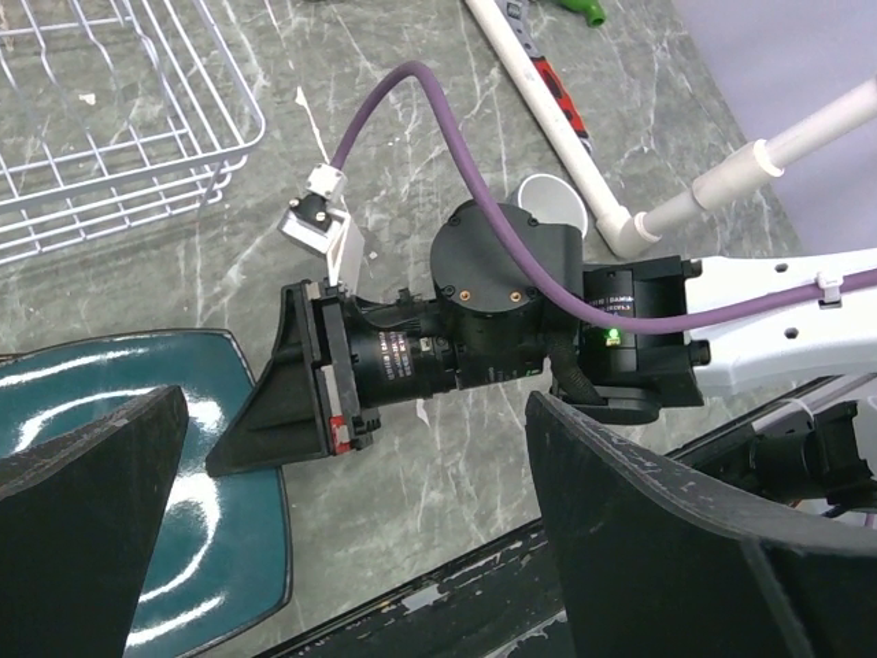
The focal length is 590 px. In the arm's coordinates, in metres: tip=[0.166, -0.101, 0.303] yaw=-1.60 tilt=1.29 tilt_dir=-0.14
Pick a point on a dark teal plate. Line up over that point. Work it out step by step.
Dark teal plate: pixel (34, 396)
Going straight down, the gripper lands at: (211, 506)
Gap right in the image ≈ -0.112 m
Gap up in the image ≈ 0.050 m
Image right, in the arm's axes = (cos(yaw), sin(yaw)) = (cos(-1.60), sin(-1.60)) = (-0.029, -1.000)
Image up, in the arm's axes = (-sin(yaw), cos(yaw)) = (1.000, -0.029)
Move = gap right × image right + gap up × image up = -0.112 × (-0.029, -1.000) + 0.050 × (1.000, -0.029) = (0.053, 0.111) m
New position = tip + move = (0.166, -0.101) + (0.053, 0.111) = (0.219, 0.010) m
Length of the move = √(0.053² + 0.111²) = 0.123 m
Lined up to begin with (within 0.02 m)? 0.123 ≥ 0.02, so no
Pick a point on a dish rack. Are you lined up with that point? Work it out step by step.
Dish rack: pixel (22, 126)
Going straight down, the gripper lands at: (211, 506)
Gap right in the image ≈ -0.170 m
Gap up in the image ≈ 0.265 m
Image right, in the arm's axes = (cos(yaw), sin(yaw)) = (cos(-1.60), sin(-1.60)) = (-0.029, -1.000)
Image up, in the arm's axes = (-sin(yaw), cos(yaw)) = (1.000, -0.029)
Move = gap right × image right + gap up × image up = -0.170 × (-0.029, -1.000) + 0.265 × (1.000, -0.029) = (0.270, 0.162) m
New position = tip + move = (0.166, -0.101) + (0.270, 0.162) = (0.436, 0.061) m
Length of the move = √(0.270² + 0.162²) = 0.315 m
Lined up (within 0.02 m)? 0.315 ≥ 0.02, so no
